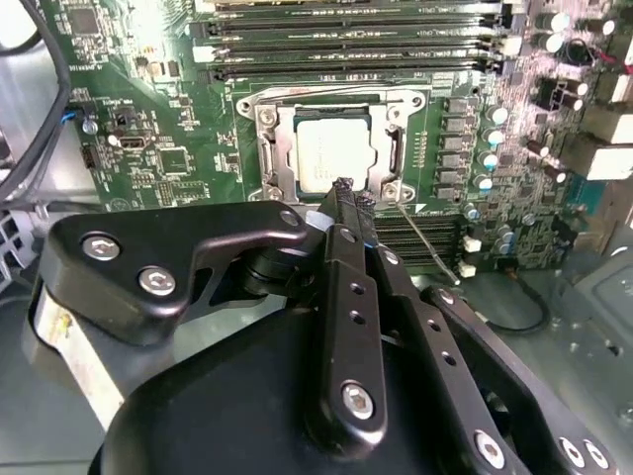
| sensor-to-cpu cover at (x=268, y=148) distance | 22.0 centimeters |
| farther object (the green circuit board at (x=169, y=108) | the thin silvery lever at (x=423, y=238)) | the thin silvery lever |
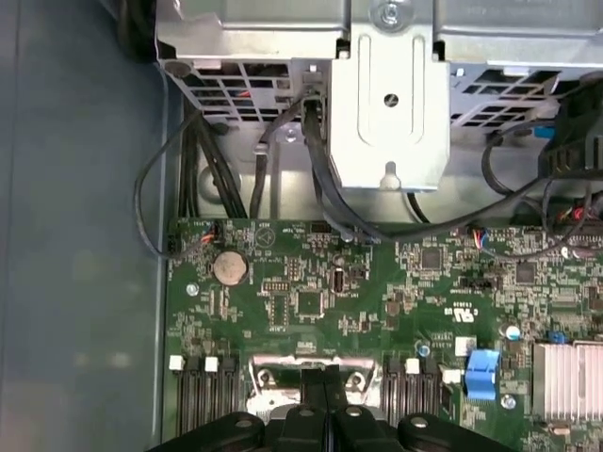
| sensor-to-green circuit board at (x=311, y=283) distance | 22.9 centimeters |
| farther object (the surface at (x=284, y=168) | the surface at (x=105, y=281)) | the surface at (x=284, y=168) |
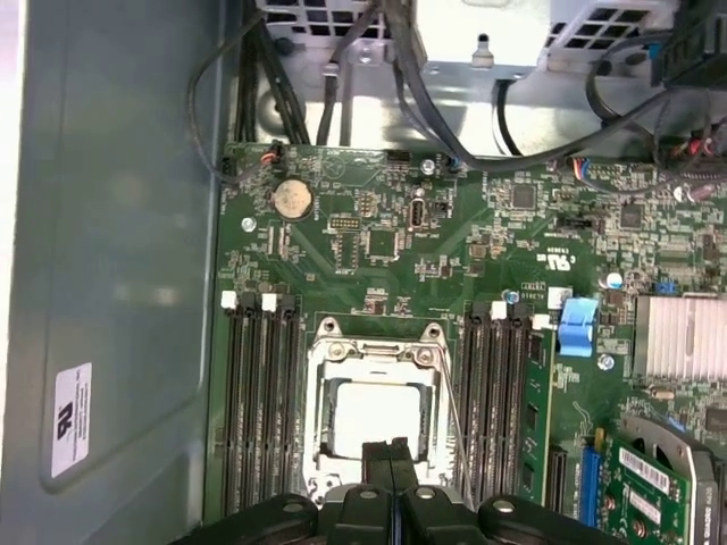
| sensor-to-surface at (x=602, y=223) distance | 23.7 centimeters |
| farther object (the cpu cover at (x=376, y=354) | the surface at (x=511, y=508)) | the cpu cover at (x=376, y=354) |
